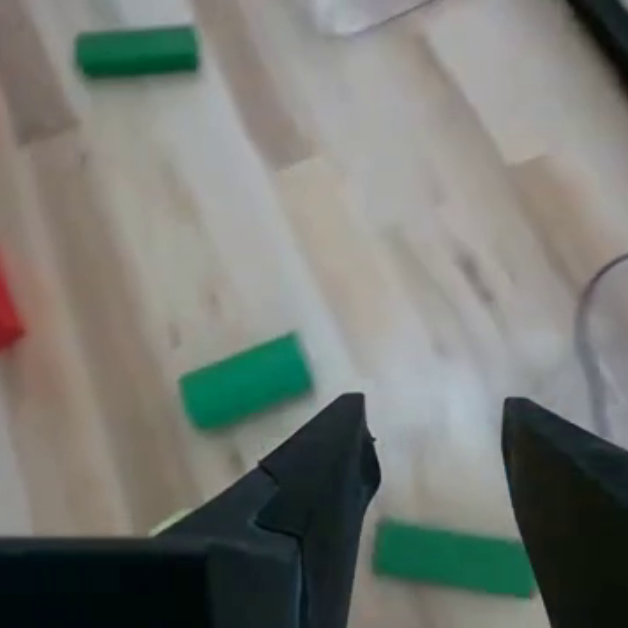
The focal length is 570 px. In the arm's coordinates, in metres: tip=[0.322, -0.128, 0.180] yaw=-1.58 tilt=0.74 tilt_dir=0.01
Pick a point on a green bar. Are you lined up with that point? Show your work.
Green bar: at (261, 378)
Spot straight below the gripper: (411, 497)
Offset right in the image ~ -0.071 m
Offset up in the image ~ 0.051 m
Image right, in the arm's axes = (cos(yaw), sin(yaw)) = (cos(-1.58), sin(-1.58)) = (-0.009, -1.000)
Image up, in the arm's axes = (-sin(yaw), cos(yaw)) = (1.000, -0.009)
Move = offset right * image right + offset up * image up = -0.071 * (-0.009, -1.000) + 0.051 * (1.000, -0.009) = (0.052, 0.071) m
Target = tip + move = (0.322, -0.128) + (0.052, 0.071) = (0.374, -0.057) m
Distance to move = sqrt(0.052**2 + 0.071**2) = 0.088 m
Lined up (within 0.02 m)? 0.088 >= 0.02, so no
